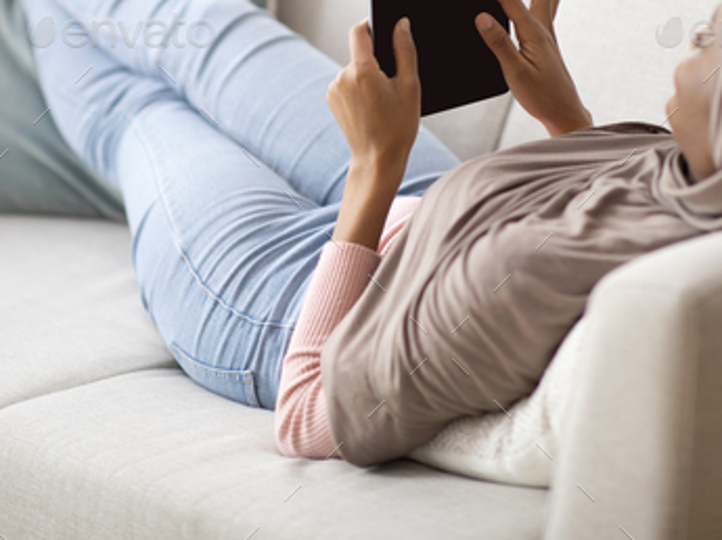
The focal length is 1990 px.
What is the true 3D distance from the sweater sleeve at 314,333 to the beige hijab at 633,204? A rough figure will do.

0.3 m

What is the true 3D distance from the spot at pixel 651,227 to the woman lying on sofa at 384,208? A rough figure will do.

0.3 m

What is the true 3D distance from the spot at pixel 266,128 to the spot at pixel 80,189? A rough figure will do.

0.3 m

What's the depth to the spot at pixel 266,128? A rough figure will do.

2.1 m

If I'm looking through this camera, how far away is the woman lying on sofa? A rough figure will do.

1.7 m

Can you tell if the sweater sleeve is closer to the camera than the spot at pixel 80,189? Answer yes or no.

Yes

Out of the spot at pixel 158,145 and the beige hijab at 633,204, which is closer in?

The beige hijab at 633,204

